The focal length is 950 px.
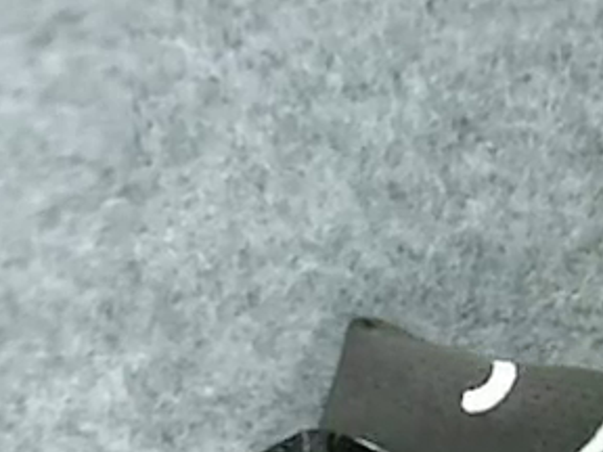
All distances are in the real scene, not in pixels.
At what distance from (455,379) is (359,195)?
1.07 inches

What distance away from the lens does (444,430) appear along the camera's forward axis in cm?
11.9

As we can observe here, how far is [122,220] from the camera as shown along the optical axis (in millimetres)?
126

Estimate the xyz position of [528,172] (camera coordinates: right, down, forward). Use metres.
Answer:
(0.030, -0.007, 0.125)

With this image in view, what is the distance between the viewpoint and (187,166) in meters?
0.126

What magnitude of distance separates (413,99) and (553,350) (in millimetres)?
38

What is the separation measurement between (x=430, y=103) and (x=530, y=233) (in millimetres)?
22

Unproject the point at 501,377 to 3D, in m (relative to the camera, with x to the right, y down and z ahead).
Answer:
(0.025, 0.019, 0.118)

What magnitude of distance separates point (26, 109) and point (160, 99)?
0.055ft

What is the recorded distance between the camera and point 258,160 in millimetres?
126

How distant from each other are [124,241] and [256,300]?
1.9cm

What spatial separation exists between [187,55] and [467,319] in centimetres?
5.0

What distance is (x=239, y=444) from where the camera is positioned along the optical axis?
0.127 m

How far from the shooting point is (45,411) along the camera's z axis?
0.415ft

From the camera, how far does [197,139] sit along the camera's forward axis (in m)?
0.126

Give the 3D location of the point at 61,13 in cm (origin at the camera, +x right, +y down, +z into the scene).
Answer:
(-3.0, -2.7, 12.5)

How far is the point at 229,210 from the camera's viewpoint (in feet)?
0.413

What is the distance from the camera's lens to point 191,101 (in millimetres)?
126
